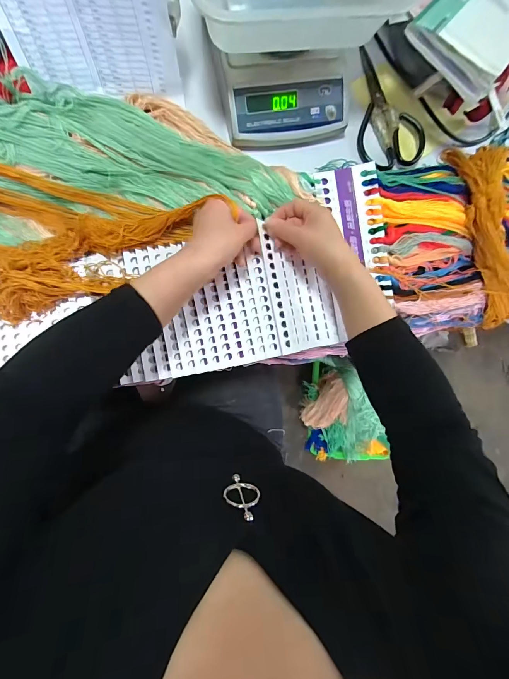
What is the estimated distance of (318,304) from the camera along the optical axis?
44.1cm

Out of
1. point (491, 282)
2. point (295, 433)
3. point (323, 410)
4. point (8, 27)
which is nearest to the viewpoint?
point (8, 27)

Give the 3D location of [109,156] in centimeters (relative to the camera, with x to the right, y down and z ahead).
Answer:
(-20.0, -25.2, 42.5)

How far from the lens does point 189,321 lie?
1.374ft

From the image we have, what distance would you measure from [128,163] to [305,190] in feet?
0.816

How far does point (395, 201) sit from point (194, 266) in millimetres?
305

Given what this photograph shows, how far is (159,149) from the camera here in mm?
433

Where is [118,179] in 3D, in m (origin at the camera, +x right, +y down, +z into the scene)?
(-0.176, -0.207, 0.401)

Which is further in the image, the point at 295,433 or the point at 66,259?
the point at 295,433

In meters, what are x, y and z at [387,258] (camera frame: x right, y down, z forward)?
(0.186, -0.114, 0.432)

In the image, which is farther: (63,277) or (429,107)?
(429,107)

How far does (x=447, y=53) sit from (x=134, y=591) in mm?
726

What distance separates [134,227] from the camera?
39.2cm

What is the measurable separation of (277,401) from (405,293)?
31.7 centimetres

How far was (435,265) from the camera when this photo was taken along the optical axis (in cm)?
47.1

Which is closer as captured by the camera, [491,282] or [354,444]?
[491,282]

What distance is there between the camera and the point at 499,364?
127.2 centimetres

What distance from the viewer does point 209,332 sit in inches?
16.50

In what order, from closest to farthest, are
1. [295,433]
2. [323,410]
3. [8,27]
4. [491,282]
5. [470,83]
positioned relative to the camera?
[8,27] < [470,83] < [491,282] < [323,410] < [295,433]

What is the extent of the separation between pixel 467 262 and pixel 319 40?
39.7cm

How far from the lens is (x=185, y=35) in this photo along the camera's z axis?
0.474 m

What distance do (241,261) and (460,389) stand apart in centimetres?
126.7

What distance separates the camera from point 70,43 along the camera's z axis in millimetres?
409
